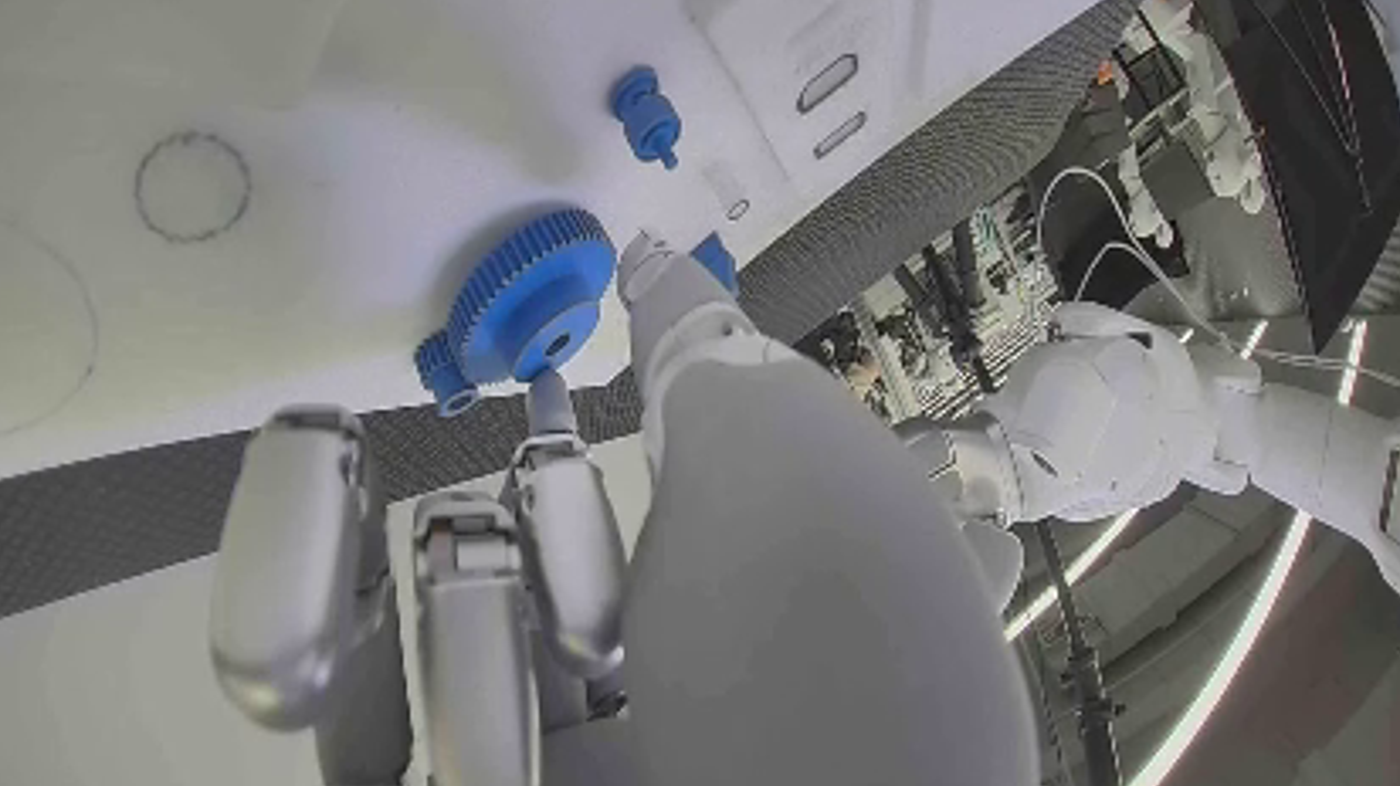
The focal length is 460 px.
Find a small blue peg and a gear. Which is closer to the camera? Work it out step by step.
Small blue peg: pixel (649, 116), depth: about 10.4 cm
Gear: pixel (516, 296), depth: about 13.6 cm
Compare the depths: 10.4 < 13.6
Closer: small blue peg
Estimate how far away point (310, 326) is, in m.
0.11
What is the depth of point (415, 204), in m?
0.10
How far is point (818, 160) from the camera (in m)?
0.18
